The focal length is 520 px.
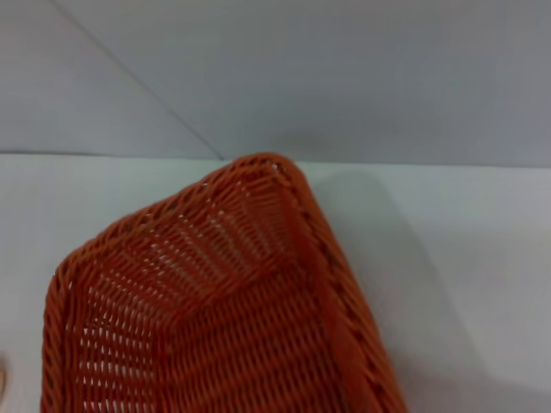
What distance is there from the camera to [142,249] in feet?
1.319

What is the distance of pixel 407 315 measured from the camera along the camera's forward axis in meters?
0.375

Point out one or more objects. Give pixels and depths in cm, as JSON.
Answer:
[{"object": "basket", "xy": [232, 317], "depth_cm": 43.3}]

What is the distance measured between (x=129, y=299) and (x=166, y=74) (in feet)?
0.607

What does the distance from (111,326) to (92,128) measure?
19.4 centimetres

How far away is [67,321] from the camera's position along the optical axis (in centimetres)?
38.7

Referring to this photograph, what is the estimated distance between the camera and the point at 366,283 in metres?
0.399

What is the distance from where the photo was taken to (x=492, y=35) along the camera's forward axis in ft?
0.867

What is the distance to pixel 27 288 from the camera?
537mm

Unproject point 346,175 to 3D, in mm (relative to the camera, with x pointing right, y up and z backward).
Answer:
(56, 28, -448)

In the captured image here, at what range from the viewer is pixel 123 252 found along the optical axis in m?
0.400

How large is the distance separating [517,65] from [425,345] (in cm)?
19.0

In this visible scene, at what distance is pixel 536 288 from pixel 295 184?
17.3 cm

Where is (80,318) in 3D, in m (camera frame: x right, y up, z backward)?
(-0.152, -0.084, -0.398)

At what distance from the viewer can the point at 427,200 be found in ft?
1.344
